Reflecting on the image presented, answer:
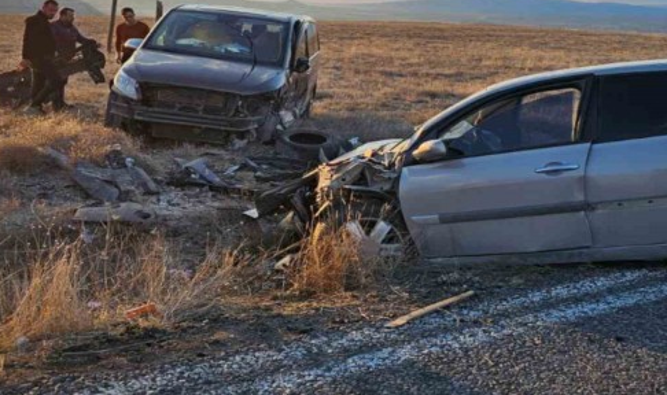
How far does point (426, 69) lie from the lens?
27.3 m

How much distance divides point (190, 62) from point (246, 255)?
16.3 feet

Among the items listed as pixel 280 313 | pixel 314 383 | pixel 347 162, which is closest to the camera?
pixel 314 383

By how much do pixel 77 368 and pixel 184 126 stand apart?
637cm

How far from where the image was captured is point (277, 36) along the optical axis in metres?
11.3

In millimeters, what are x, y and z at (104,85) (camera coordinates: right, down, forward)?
(-5112, -2508, 18662)

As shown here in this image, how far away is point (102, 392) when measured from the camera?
341cm

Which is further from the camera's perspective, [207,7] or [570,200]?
[207,7]

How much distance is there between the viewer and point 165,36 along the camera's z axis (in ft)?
36.3

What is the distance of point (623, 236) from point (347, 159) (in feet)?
6.95

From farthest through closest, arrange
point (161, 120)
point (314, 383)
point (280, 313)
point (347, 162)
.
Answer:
point (161, 120)
point (347, 162)
point (280, 313)
point (314, 383)

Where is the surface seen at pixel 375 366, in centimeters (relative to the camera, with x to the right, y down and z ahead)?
(19, 75, 371)

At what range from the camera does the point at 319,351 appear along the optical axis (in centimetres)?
389

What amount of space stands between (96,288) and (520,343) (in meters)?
2.90

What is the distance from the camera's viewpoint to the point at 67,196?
800 centimetres

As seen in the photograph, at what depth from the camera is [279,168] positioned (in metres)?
9.23

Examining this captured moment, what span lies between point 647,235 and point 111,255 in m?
3.92

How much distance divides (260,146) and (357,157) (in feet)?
13.1

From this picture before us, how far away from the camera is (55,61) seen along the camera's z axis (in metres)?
12.3

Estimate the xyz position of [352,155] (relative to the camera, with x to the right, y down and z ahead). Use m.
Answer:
(0.14, -0.32, 6.39)

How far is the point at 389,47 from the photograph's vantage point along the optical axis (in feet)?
138

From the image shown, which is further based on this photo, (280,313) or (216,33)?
(216,33)

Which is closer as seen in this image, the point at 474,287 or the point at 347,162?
the point at 474,287
